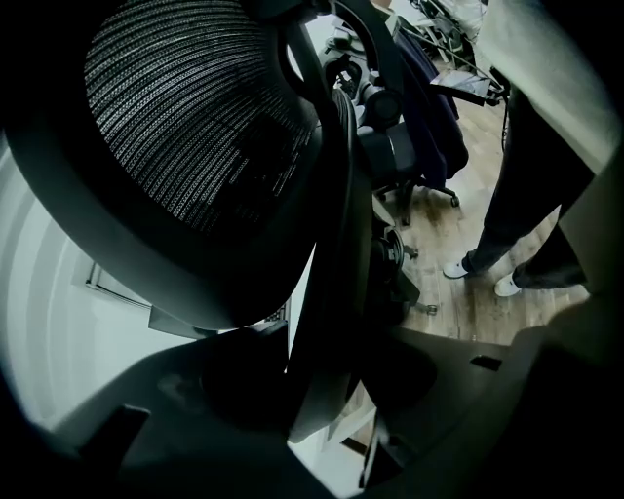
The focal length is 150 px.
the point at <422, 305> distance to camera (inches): 30.0
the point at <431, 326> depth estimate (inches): 26.8
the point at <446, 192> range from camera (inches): 29.0
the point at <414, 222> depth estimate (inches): 37.8
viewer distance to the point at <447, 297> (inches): 26.5
